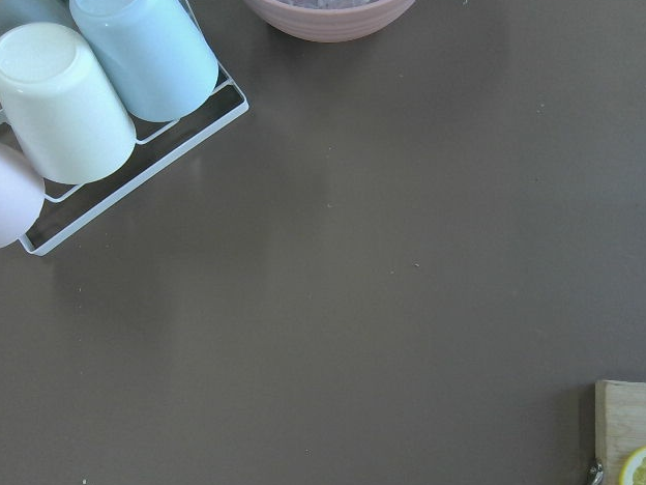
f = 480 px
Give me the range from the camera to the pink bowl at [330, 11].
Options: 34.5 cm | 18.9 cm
34.5 cm

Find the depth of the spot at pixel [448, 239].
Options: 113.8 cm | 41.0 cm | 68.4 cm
41.0 cm

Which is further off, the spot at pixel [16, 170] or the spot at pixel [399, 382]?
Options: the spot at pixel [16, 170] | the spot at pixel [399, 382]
the spot at pixel [399, 382]

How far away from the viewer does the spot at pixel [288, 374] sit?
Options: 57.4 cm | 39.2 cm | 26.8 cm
39.2 cm

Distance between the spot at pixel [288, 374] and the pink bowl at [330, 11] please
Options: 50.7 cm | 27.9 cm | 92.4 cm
27.9 cm

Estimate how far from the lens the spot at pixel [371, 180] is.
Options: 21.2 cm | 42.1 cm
42.1 cm

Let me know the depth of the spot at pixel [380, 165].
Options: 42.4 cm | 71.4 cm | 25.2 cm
42.4 cm

